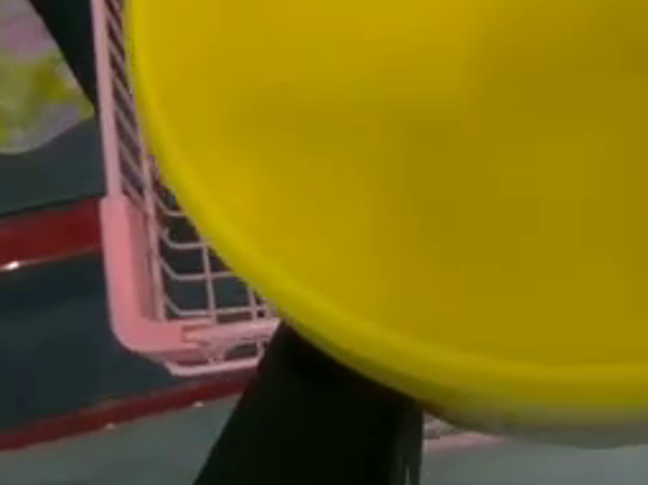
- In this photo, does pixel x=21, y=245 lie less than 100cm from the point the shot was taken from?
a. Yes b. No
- a. Yes
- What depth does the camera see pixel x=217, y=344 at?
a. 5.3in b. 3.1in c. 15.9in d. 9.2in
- c. 15.9in
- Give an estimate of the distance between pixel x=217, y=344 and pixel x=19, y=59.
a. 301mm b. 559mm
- a. 301mm
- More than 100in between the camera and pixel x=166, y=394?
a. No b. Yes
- a. No
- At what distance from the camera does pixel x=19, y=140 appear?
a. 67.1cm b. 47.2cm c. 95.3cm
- a. 67.1cm
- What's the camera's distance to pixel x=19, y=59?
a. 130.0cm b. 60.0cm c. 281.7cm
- b. 60.0cm
